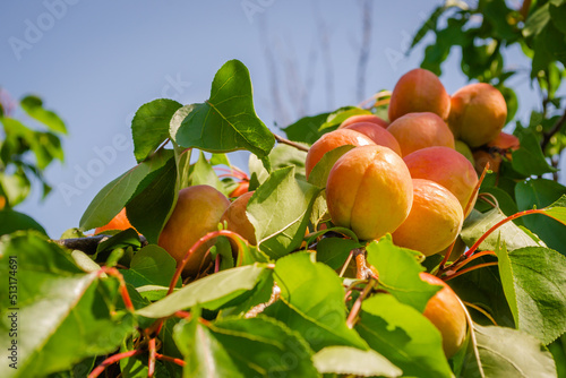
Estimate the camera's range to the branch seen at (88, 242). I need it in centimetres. It's about 41.5 centimetres away.
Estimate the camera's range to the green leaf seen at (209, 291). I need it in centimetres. It's about 28.7 centimetres away.
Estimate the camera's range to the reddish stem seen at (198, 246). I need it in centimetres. It's about 31.3 centimetres away.
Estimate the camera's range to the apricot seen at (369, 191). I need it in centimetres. It's about 35.2 centimetres away.
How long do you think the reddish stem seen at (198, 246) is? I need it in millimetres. My estimate is 38 millimetres.
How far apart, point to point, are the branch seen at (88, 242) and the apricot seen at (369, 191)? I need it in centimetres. Around 16.9 centimetres.
